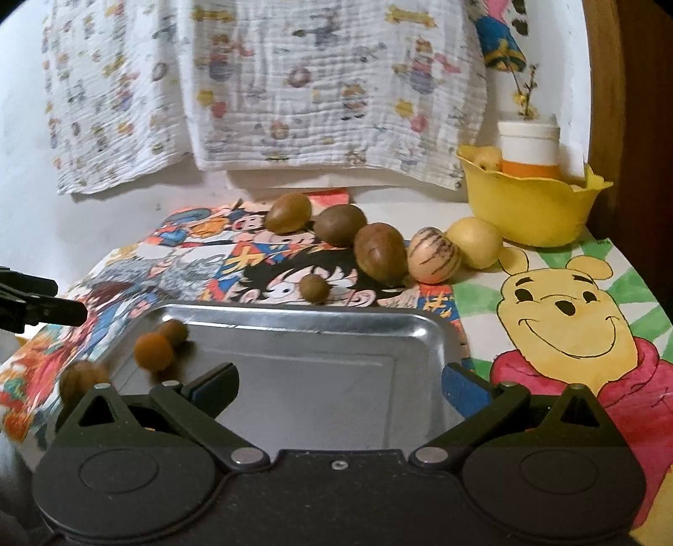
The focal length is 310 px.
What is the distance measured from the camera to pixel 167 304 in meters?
0.294

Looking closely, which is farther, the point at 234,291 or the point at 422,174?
the point at 422,174

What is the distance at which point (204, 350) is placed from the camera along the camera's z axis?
0.248 metres

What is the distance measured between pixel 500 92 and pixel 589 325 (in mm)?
363

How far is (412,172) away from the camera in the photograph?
1.448ft

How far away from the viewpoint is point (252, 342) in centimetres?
25.3

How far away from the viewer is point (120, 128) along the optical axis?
18.32 inches

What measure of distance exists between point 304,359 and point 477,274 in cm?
19.7

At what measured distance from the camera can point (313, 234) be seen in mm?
428

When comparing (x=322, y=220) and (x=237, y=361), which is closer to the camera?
(x=237, y=361)

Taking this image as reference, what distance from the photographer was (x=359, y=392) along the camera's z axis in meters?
0.199

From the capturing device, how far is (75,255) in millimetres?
701

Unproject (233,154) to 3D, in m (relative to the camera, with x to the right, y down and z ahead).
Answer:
(-0.165, -0.210, 0.437)

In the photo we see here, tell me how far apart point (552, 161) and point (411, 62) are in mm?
232

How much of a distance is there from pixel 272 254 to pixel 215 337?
15.5 cm

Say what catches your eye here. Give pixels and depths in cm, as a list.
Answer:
- striped round fruit (82, 380): 16.1 cm
- small brown fruit (175, 332): 24.4 cm
- printed cloth (295, 84): 39.5 cm
- metal tray (320, 324): 25.6 cm
- yellow bowl (530, 210): 29.0 cm
- yellow fruit (475, 242): 28.5 cm

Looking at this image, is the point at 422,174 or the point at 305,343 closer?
the point at 305,343

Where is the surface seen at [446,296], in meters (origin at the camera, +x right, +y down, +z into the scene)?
(0.098, 0.007, 0.278)
